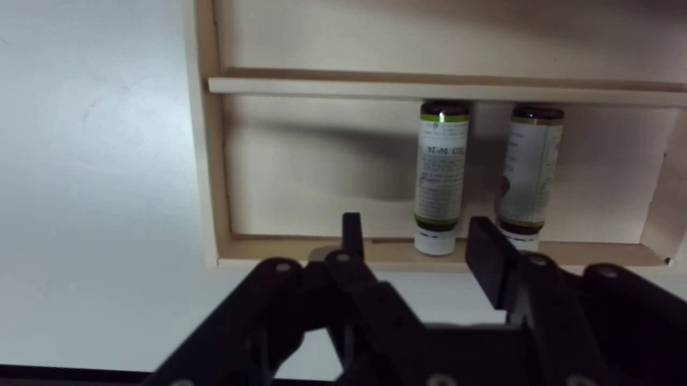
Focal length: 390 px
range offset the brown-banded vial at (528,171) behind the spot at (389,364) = 12.1 centimeters
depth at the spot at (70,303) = 23.6 centimeters
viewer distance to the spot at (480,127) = 20.9 centimeters
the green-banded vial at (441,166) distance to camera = 19.5 centimeters
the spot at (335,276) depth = 11.5 centimeters
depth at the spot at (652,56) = 20.2 centimeters
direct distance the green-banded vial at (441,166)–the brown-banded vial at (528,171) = 4.4 centimeters
